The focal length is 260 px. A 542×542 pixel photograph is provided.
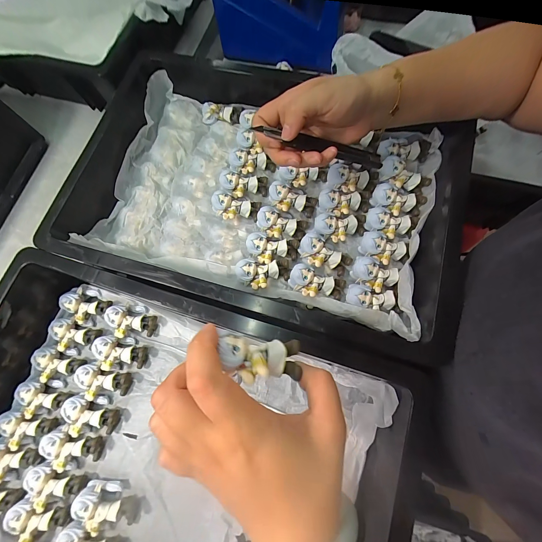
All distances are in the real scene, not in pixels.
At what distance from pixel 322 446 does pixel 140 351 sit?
0.859ft

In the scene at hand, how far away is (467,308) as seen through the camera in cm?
23.8

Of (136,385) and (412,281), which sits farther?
(136,385)

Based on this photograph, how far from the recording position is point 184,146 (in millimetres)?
391

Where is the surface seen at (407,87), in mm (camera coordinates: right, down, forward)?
(120, -161, 230)

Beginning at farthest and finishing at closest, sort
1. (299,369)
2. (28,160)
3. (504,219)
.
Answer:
(504,219)
(28,160)
(299,369)

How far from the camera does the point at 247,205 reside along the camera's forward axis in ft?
1.10

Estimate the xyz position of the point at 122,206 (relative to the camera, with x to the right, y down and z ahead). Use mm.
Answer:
(-211, -92, 374)

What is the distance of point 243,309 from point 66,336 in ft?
0.79

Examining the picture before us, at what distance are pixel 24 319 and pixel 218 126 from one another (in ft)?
1.22

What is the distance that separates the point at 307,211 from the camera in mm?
339

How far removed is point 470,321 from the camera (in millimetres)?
231

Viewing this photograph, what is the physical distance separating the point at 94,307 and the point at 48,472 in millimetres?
180

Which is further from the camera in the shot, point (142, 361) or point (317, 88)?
point (142, 361)

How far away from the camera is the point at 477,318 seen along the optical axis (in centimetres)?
22.7

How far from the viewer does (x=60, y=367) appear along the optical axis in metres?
0.32

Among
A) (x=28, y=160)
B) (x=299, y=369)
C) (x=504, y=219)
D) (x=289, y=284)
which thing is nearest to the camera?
(x=299, y=369)

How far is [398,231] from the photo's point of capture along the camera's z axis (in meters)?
0.32

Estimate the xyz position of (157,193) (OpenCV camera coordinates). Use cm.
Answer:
(-15.9, -10.9, 36.8)

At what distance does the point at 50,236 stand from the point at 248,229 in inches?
8.83

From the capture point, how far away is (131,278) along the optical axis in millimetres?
274

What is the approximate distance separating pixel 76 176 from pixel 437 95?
15.78 inches

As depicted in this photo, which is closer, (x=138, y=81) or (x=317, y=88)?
(x=317, y=88)
